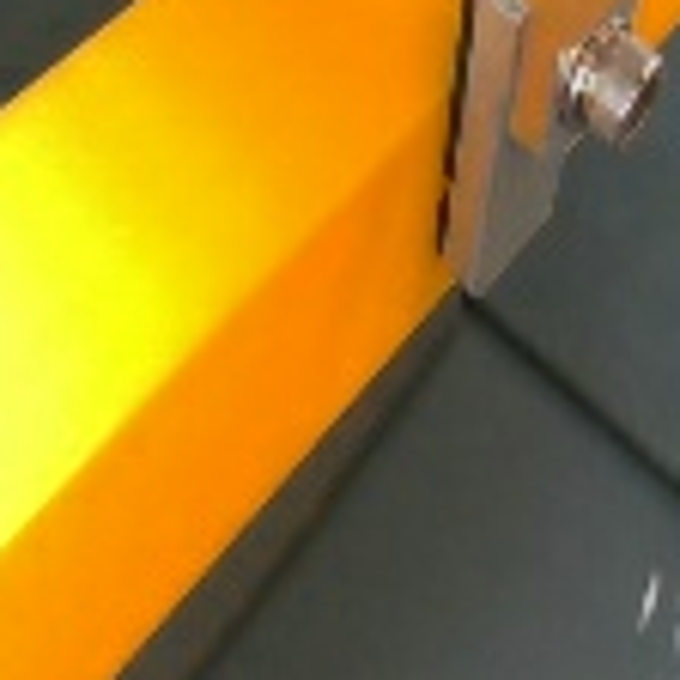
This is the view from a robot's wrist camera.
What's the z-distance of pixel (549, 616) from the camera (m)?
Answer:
It's 0.371 metres away.
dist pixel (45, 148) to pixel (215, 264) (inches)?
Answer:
roughly 1.1 inches
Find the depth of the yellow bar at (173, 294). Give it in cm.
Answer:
Close to 11.4 centimetres.
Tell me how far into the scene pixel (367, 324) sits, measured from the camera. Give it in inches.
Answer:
5.7 inches.
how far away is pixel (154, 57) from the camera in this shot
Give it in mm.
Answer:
Estimated at 131 millimetres.
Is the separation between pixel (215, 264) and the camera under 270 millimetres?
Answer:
yes
